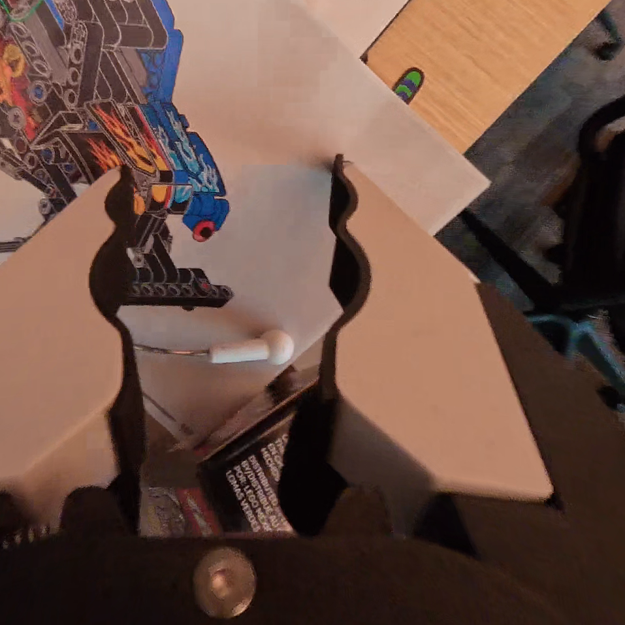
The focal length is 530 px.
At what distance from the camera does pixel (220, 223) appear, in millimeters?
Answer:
146
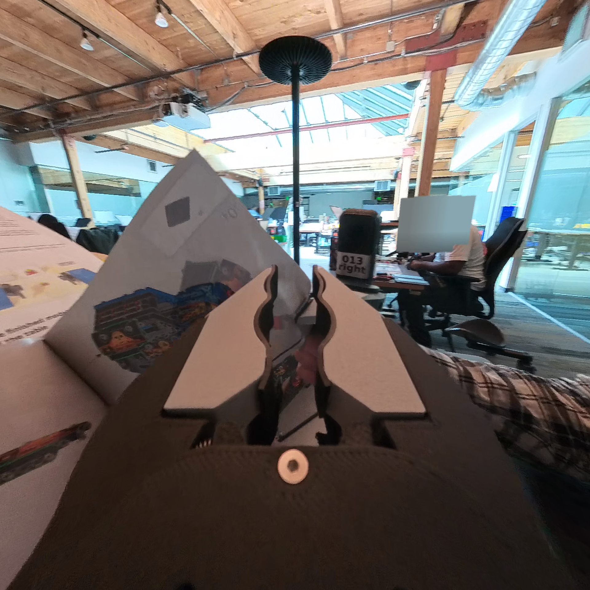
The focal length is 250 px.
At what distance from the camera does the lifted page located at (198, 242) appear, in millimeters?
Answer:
147
